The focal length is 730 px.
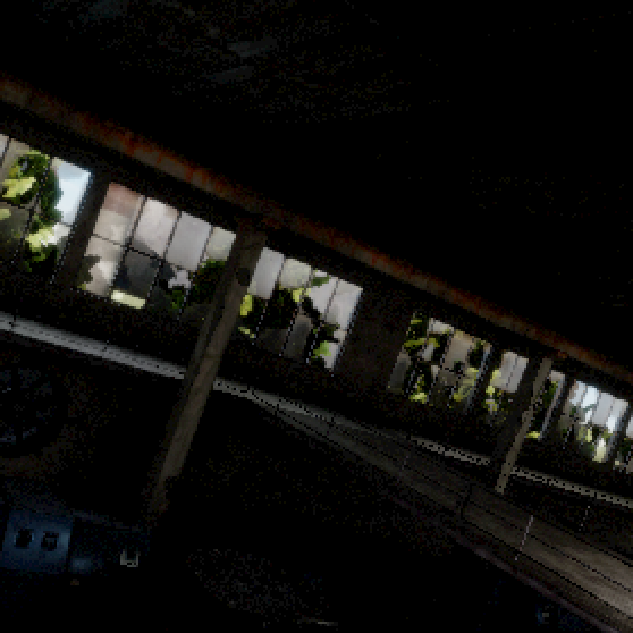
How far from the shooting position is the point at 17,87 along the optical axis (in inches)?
469

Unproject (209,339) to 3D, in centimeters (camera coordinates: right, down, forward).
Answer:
(-223, 48, 1478)

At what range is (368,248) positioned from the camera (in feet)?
54.2

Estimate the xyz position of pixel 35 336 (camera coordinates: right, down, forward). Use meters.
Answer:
(-5.35, 0.40, 13.44)

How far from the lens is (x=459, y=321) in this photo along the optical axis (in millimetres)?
22712

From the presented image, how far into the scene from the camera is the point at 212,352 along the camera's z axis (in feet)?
48.7

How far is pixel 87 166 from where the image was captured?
15687mm

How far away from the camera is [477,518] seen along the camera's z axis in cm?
1195

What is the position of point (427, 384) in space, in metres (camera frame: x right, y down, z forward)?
(4.81, 3.04, 32.32)

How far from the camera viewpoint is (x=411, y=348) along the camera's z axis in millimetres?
31953

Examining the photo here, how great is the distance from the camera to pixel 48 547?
11026 mm

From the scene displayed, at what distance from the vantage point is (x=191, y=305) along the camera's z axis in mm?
24996
